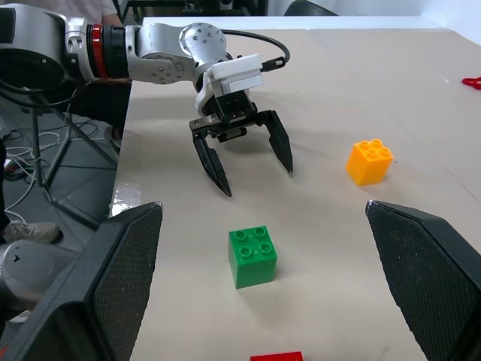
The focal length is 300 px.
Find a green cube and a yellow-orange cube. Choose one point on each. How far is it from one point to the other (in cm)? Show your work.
Green cube: at (252, 257), depth: about 21.6 cm
Yellow-orange cube: at (370, 161), depth: about 29.6 cm
Offset across the image: about 14.4 cm
Depth offset = 29.6 - 21.6 = 8.0 cm
Distance = sqrt(offset across the image^2 + depth offset^2) = sqrt(14.4^2 + 8.0^2) = 16.5 cm
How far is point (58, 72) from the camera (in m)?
0.298
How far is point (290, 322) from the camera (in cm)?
21.5
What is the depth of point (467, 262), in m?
0.062
